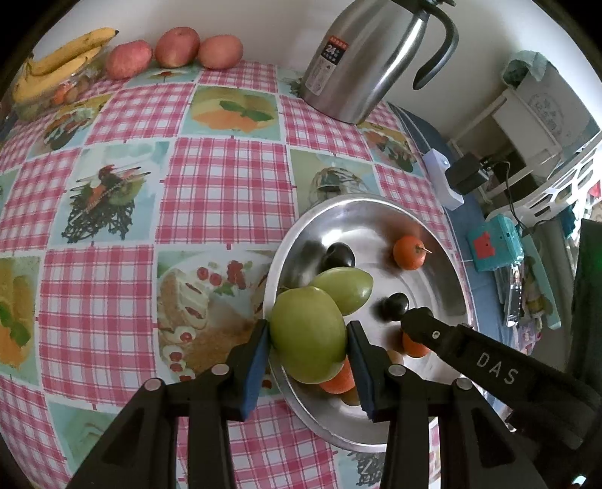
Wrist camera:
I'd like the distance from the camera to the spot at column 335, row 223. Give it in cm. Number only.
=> 20.3
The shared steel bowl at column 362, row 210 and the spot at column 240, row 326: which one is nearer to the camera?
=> spot at column 240, row 326
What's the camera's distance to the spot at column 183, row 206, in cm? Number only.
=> 17.5
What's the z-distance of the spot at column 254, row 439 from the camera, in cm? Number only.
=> 12.0
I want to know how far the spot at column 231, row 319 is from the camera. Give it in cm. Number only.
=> 15.5
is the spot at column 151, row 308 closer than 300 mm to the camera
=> yep
